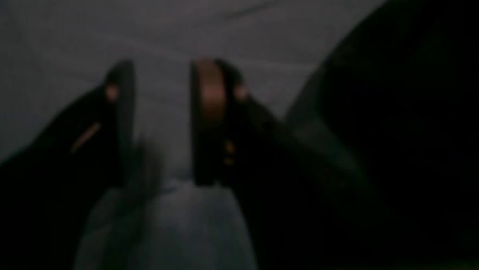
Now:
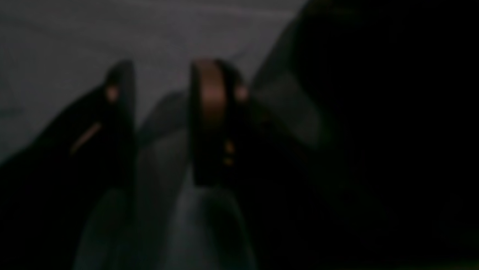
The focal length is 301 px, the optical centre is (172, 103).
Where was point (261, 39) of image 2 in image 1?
[292, 90]
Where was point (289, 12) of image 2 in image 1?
[317, 67]
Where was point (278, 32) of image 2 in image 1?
[307, 85]
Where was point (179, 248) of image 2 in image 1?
out of view
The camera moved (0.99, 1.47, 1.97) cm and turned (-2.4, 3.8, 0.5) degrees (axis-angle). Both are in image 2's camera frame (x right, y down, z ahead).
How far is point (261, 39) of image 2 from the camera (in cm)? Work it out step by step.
Same point in image 1: (292, 90)
Lens distortion: small
Corrected for the turn = (292, 90) rotated by (2.4, -3.8, -0.5) degrees = (270, 77)
Disparity in y = 77 − 39 = 38 px
Pixels from centre = 77 − 103 = -26 px
Depth = (focal length × move down − pixels from centre × move ahead) / disparity = (301 × 1.47 − (-26) × 1.97) / 38 = (442.47 − (-51.22)) / 38 = 493.69 / 38 = 13.0 cm
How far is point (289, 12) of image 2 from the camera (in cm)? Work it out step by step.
Same point in image 1: (317, 67)
Lens distortion: small
Corrected for the turn = (317, 67) rotated by (2.4, -3.8, -0.5) degrees = (294, 54)
Disparity in y = 54 − 12 = 42 px
Pixels from centre = 54 − 103 = -49 px
Depth = (focal length × move down − pixels from centre × move ahead) / disparity = (301 × 1.47 − (-49) × 1.97) / 42 = (442.47 − (-96.53)) / 42 = 539 / 42 = 12.8 cm
